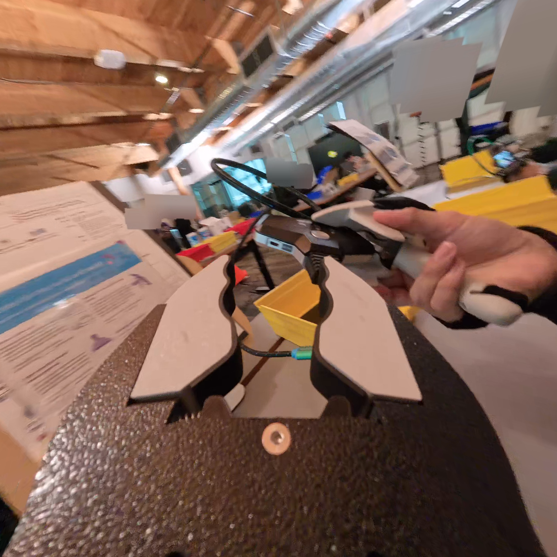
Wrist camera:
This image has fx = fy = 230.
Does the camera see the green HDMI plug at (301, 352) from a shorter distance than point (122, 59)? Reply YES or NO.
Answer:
YES
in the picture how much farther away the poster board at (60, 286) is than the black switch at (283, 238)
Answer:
0.16 meters
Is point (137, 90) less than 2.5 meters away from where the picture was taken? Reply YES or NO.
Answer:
NO
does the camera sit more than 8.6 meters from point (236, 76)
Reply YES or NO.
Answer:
NO
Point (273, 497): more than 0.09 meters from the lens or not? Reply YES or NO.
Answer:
NO
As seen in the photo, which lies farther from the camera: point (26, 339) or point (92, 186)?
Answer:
Point (92, 186)
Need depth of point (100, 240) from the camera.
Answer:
0.40 meters
